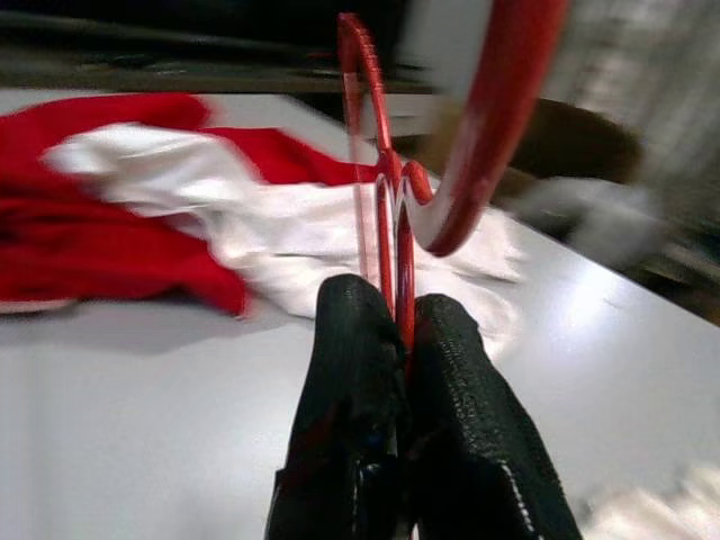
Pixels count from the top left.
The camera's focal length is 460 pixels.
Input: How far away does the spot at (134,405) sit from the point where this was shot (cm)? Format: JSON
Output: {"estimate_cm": 27.6}
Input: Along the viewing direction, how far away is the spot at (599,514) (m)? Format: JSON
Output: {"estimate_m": 0.277}
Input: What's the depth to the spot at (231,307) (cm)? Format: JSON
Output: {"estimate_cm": 35.7}
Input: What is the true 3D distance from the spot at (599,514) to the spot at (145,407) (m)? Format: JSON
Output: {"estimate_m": 0.282}
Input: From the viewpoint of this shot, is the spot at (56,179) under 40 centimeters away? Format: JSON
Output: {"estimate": true}
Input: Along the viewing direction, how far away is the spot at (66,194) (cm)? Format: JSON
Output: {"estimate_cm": 32.8}
